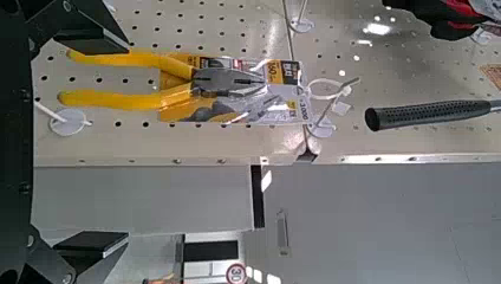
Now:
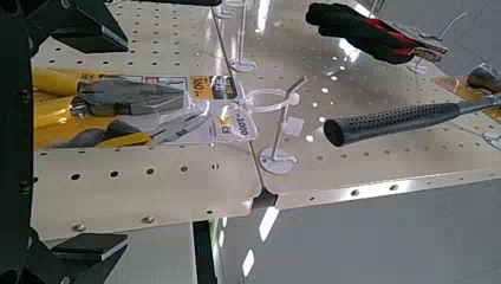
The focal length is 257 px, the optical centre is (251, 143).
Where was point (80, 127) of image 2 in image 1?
[196, 105]
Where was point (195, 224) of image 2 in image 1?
[252, 166]
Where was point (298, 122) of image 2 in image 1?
[345, 106]
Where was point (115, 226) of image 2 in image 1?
[199, 163]
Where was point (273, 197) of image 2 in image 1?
[313, 155]
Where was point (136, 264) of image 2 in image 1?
[213, 189]
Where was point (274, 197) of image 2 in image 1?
[314, 155]
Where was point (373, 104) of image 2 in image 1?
[417, 78]
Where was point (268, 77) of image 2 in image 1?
[323, 40]
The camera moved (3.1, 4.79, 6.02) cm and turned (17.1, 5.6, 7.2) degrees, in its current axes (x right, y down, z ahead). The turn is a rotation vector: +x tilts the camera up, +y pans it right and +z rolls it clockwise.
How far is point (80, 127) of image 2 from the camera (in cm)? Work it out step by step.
Match in image 1: (196, 105)
Lens distortion: small
Without the rotation = (196, 105) rotated by (-17.1, -5.6, -7.2) degrees = (169, 191)
Disparity in x = 169 - 80 = 89 px
Pixels from centre = 169 - 251 = -82 px
Depth = (focal length * move right - pixels from centre * move ahead) / disparity = (257 * 3.1 - (-82) * 6.02) / 89 = (796.7 - (-493.64)) / 89 = 1290.34 / 89 = 14.5 cm
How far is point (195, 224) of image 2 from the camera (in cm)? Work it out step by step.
Match in image 1: (252, 166)
Lens distortion: small
Without the rotation = (252, 166) rotated by (-17.1, -5.6, -7.2) degrees = (234, 249)
Disparity in x = 234 - 195 = 39 px
Pixels from centre = 234 - 251 = -17 px
Depth = (focal length * move right - pixels from centre * move ahead) / disparity = (257 * 3.1 - (-17) * 6.02) / 39 = (796.7 - (-102.34)) / 39 = 899.04 / 39 = 23.1 cm
